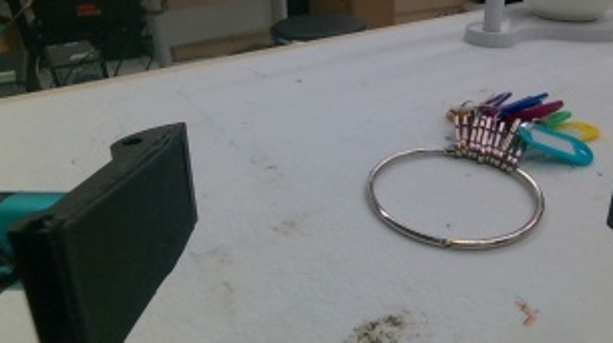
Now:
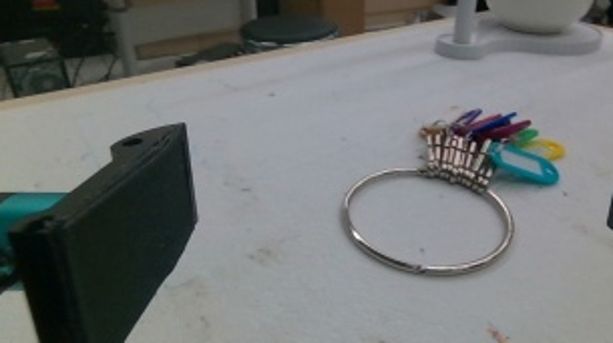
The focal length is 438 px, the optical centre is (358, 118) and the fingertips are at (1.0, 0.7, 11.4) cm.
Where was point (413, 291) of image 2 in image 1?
[438, 264]
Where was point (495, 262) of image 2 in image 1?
[525, 237]
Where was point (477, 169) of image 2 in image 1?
[506, 148]
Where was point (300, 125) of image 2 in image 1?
[326, 109]
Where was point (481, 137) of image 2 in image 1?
[510, 117]
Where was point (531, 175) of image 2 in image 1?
[564, 155]
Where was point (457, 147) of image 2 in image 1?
[485, 127]
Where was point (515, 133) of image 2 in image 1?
[547, 115]
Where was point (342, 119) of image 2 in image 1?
[369, 103]
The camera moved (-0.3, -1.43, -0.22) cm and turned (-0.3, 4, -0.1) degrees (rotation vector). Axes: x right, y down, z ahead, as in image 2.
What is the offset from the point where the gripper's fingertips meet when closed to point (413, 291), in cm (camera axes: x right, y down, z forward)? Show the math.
In image 1: (438, 264)
Lens distortion: small
With the camera's turn undone = (438, 264) rotated by (0.3, -4, 0.1) degrees = (406, 260)
Shift in y = 260 - 291 = -31 px
Pixels from centre = 260 - 118 = 142 px
Depth = (focal length · move down - pixels from centre · move ahead) / shift = (438 · (-1.43) - 142 · (-0.22)) / (-31) = (-626.34 - (-31.24)) / (-31) = -595.1 / (-31) = 19.2 cm
Right of the camera = (x - centre x) · depth / focal length = (413 - 358) · 19.2 / 438 = 2.4 cm
Down from the camera = (y - centre y) · depth / focal length = (291 - 118) · 19.2 / 438 = 7.6 cm
From the fingertips = (right, down, depth) - fingertips = (2.4, 7.6, 19.2) - (1.0, 0.7, 11.4) = (1.4, 6.9, 7.8) cm
Would the fingertips close on that exact spot? no
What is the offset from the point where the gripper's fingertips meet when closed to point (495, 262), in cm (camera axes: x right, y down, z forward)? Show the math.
In image 1: (525, 237)
Lens distortion: small
With the camera's turn undone = (525, 237) rotated by (0.3, -4, 0.1) degrees = (490, 232)
Shift in y = 232 - 262 = -30 px
Pixels from centre = 232 - 118 = 114 px
Depth = (focal length · move down - pixels from centre · move ahead) / shift = (438 · (-1.43) - 114 · (-0.22)) / (-30) = (-626.34 - (-25.08)) / (-30) = -601.26 / (-30) = 20.0 cm
Right of the camera = (x - centre x) · depth / focal length = (495 - 358) · 20.0 / 438 = 6.3 cm
Down from the camera = (y - centre y) · depth / focal length = (262 - 118) · 20.0 / 438 = 6.6 cm
From the fingertips = (right, down, depth) - fingertips = (6.3, 6.6, 20.0) - (1.0, 0.7, 11.4) = (5.3, 5.9, 8.6) cm
Would the fingertips close on that exact spot? no
